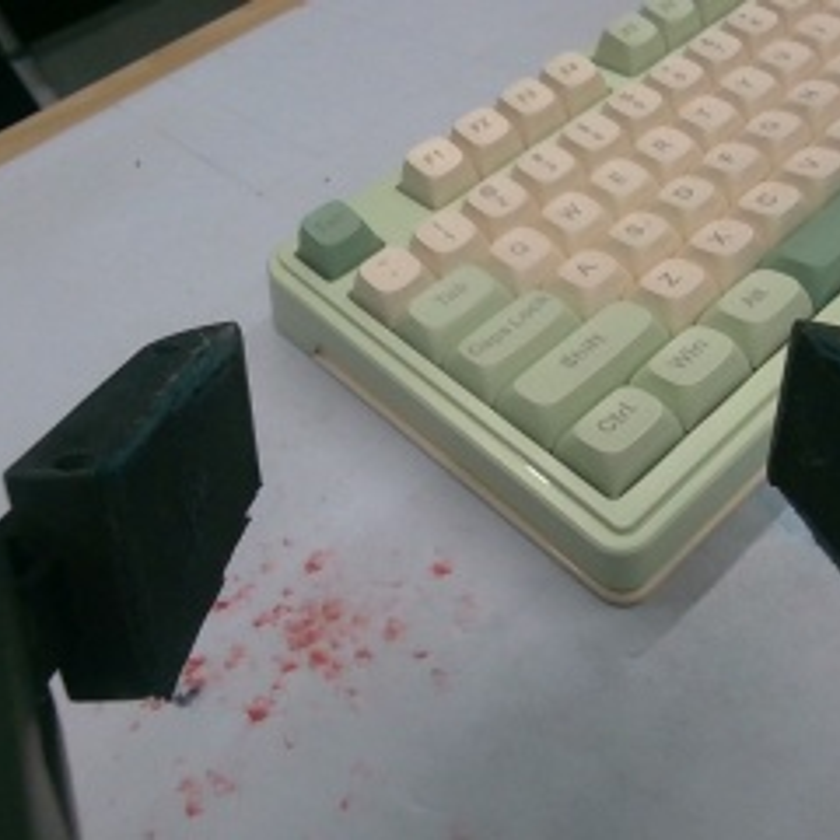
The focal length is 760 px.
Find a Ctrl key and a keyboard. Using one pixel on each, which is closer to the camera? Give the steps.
Ctrl key: pixel (621, 435), depth ≈ 15.6 cm
Keyboard: pixel (740, 173), depth ≈ 20.2 cm
Comparison: 15.6 < 20.2
Closer to the camera: Ctrl key
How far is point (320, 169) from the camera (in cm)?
30.7
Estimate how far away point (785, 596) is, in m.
0.16
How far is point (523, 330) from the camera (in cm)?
17.9
